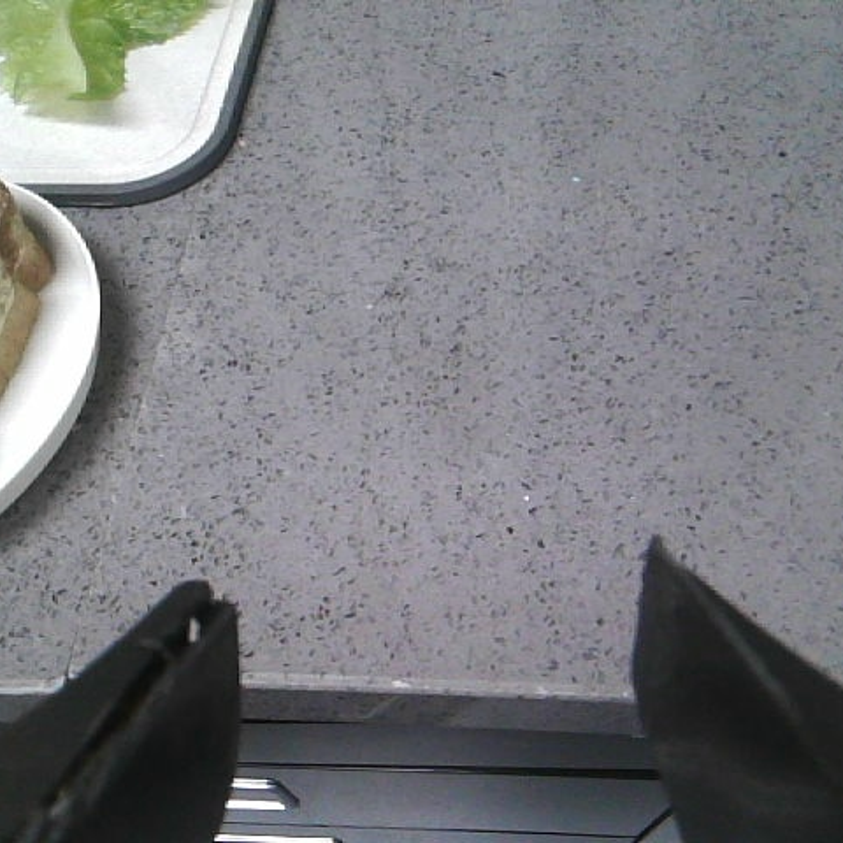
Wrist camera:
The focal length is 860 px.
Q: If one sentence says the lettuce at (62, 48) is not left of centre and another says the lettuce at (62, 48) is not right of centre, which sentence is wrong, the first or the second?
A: The first
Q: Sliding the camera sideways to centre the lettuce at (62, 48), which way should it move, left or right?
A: Left
